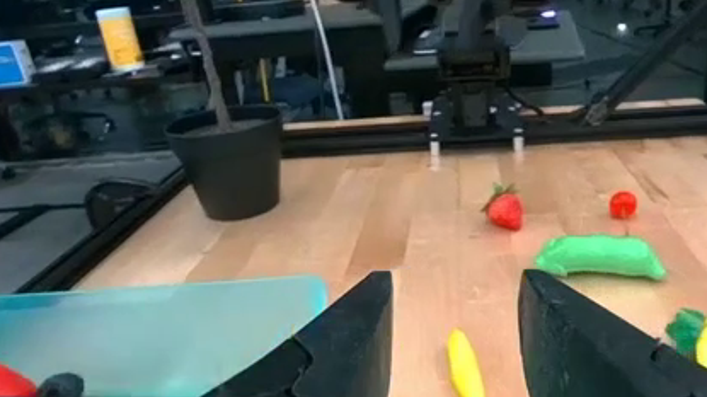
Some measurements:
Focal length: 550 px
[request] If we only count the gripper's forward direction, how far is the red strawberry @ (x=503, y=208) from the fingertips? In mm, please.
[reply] 379mm.
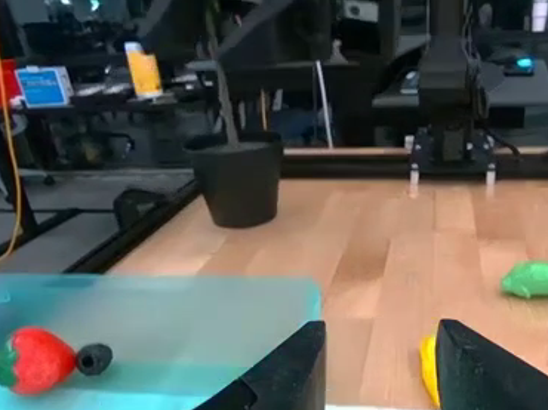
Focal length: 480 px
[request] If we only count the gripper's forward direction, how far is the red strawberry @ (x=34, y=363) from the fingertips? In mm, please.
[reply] 173mm.
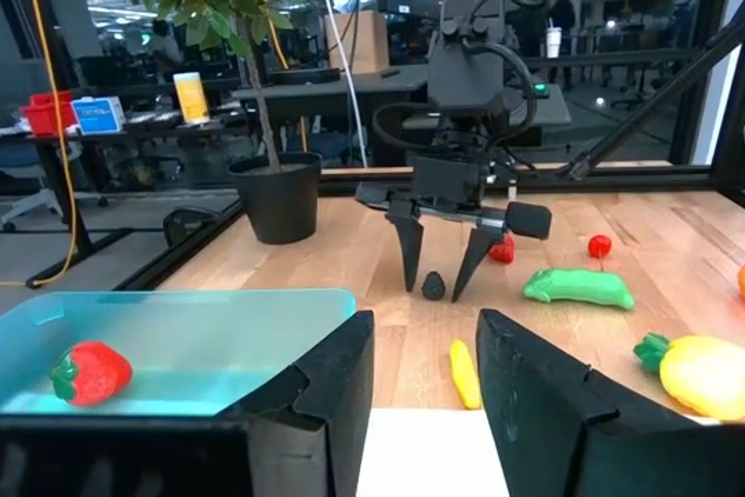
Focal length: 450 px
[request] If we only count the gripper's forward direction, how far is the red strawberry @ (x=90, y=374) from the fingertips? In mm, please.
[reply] 164mm.
